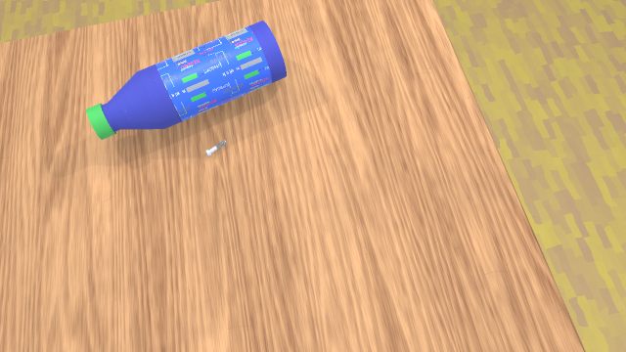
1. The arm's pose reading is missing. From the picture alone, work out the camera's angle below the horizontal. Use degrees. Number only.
61
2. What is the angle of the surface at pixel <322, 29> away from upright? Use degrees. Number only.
90
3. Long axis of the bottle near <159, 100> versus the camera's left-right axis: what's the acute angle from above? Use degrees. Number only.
26
